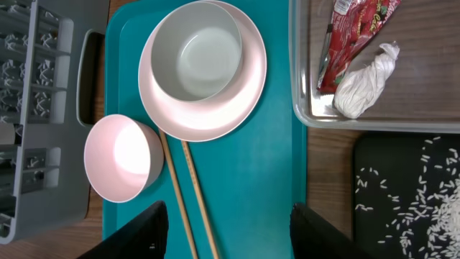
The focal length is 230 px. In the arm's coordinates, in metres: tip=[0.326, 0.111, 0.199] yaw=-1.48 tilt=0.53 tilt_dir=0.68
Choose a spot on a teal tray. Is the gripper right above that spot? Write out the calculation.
Teal tray: at (251, 162)
Spot straight below the gripper: (280, 158)
Gap right in the picture ≈ -0.037 m
Gap up in the picture ≈ -0.008 m
Picture right, in the arm's axes = (cos(yaw), sin(yaw)) = (cos(-1.48), sin(-1.48)) = (0.091, -0.996)
Picture up, in the arm's axes = (-sin(yaw), cos(yaw)) = (0.996, 0.091)
Move = gap right · picture right + gap up · picture up = -0.037 · (0.091, -0.996) + (-0.008) · (0.996, 0.091) = (-0.011, 0.036) m
New position = tip + move = (0.326, 0.111) + (-0.011, 0.036) = (0.315, 0.147) m
Distance to move = √((-0.011)² + 0.036²) = 0.038 m
Lined up (within 0.02 m)? 0.038 ≥ 0.02, so no
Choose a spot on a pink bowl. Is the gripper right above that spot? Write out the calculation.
Pink bowl: at (123, 148)
Spot straight below the gripper: (280, 158)
Gap right in the picture ≈ -0.240 m
Gap up in the picture ≈ 0.005 m
Picture right, in the arm's axes = (cos(yaw), sin(yaw)) = (cos(-1.48), sin(-1.48)) = (0.091, -0.996)
Picture up, in the arm's axes = (-sin(yaw), cos(yaw)) = (0.996, 0.091)
Move = gap right · picture right + gap up · picture up = -0.240 · (0.091, -0.996) + 0.005 · (0.996, 0.091) = (-0.017, 0.239) m
New position = tip + move = (0.326, 0.111) + (-0.017, 0.239) = (0.309, 0.350) m
Distance to move = √((-0.017)² + 0.239²) = 0.240 m
Lined up (within 0.02 m)? 0.240 ≥ 0.02, so no
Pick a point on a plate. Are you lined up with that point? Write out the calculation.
Plate: at (197, 121)
Spot straight below the gripper: (280, 158)
Gap right in the picture ≈ -0.112 m
Gap up in the picture ≈ 0.045 m
Picture right, in the arm's axes = (cos(yaw), sin(yaw)) = (cos(-1.48), sin(-1.48)) = (0.091, -0.996)
Picture up, in the arm's axes = (-sin(yaw), cos(yaw)) = (0.996, 0.091)
Move = gap right · picture right + gap up · picture up = -0.112 · (0.091, -0.996) + 0.045 · (0.996, 0.091) = (0.035, 0.116) m
New position = tip + move = (0.326, 0.111) + (0.035, 0.116) = (0.361, 0.227) m
Distance to move = √(0.035² + 0.116²) = 0.121 m
Lined up (within 0.02 m)? 0.121 ≥ 0.02, so no
